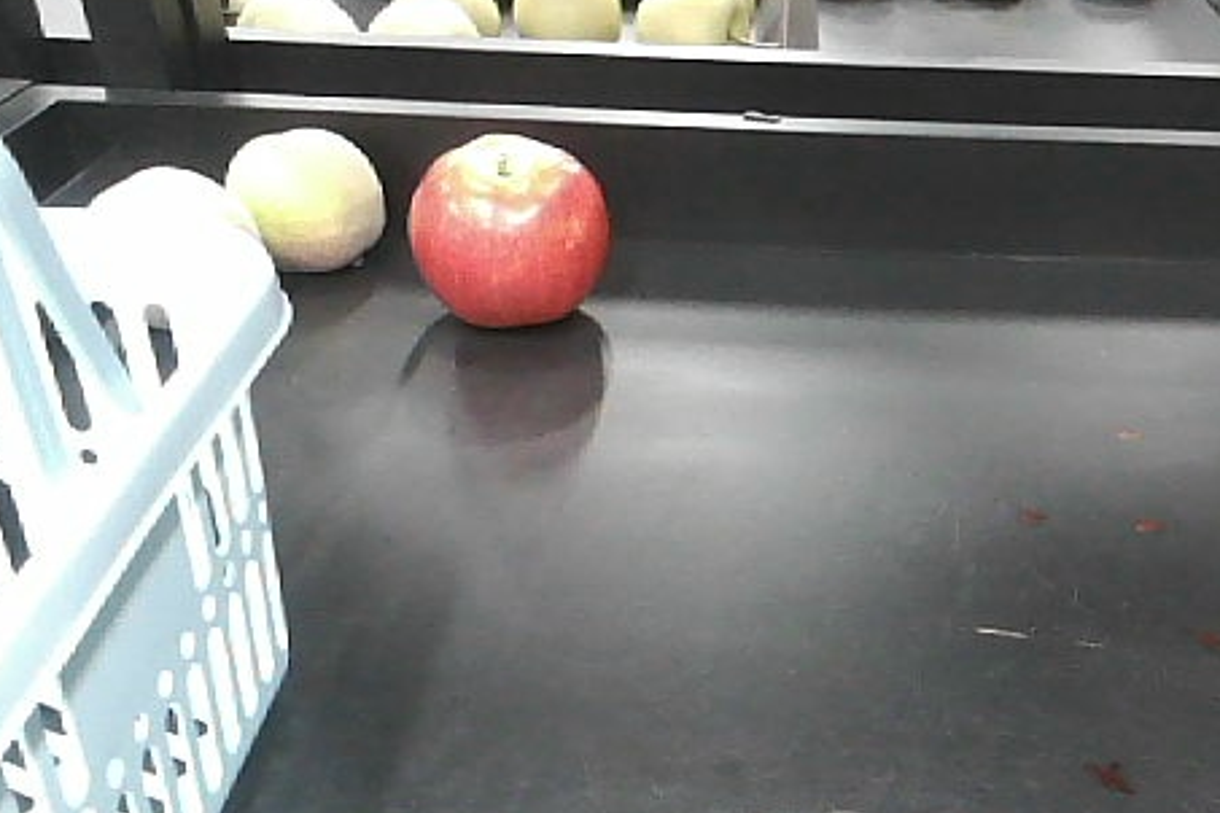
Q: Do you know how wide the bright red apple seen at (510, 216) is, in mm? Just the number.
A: 100
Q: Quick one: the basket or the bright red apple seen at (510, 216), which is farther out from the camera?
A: bright red apple
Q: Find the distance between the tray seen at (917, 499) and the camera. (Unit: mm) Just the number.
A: 588
